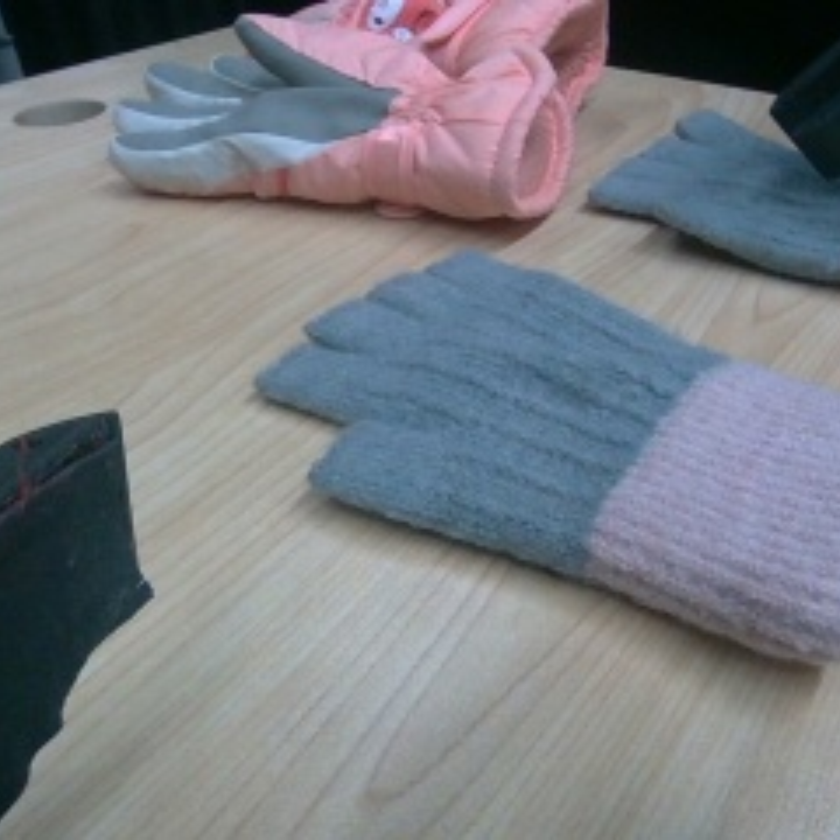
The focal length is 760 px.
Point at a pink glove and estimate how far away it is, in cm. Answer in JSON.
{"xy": [376, 131], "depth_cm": 28.5}
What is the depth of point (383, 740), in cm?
13.4
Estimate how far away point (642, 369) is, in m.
0.202
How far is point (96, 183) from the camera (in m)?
0.341
